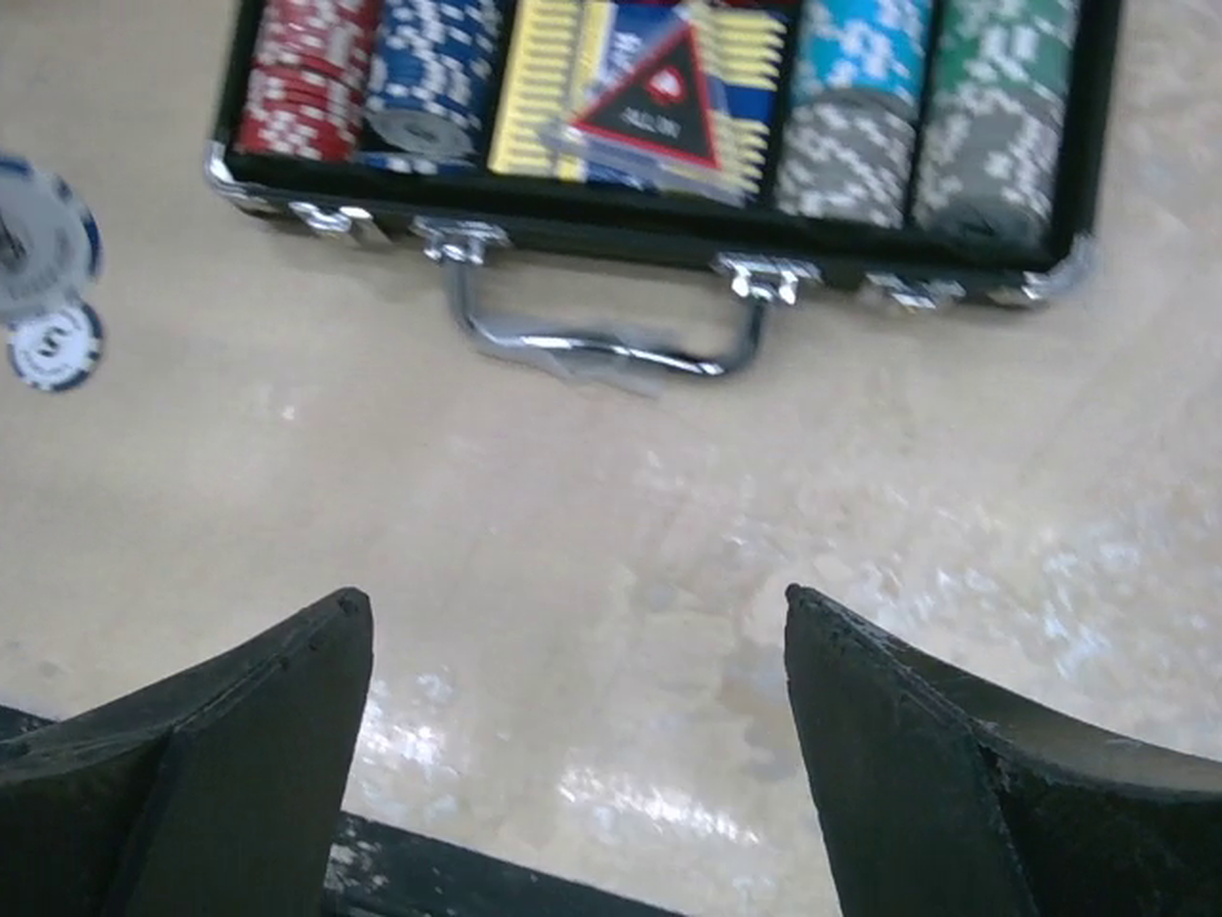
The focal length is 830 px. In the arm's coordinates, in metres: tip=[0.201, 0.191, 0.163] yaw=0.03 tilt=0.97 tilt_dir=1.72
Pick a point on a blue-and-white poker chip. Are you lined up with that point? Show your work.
Blue-and-white poker chip: at (20, 287)
Where the gripper would land if lowered vertically: (648, 602)
Gap right in the picture ≈ -0.126 m
Gap up in the picture ≈ 0.070 m
Picture right, in the arm's axes = (cos(yaw), sin(yaw)) = (cos(0.03), sin(0.03)) = (1.000, 0.030)
Picture up, in the arm's axes = (-sin(yaw), cos(yaw)) = (-0.030, 1.000)
Move = gap right × picture right + gap up × picture up = -0.126 × (1.000, 0.030) + 0.070 × (-0.030, 1.000) = (-0.128, 0.066) m
Goal = tip + move = (0.201, 0.191) + (-0.128, 0.066) = (0.073, 0.257) m
Distance to move = √((-0.128)² + 0.066²) = 0.144 m
Lined up (within 0.02 m)? 0.144 ≥ 0.02, so no
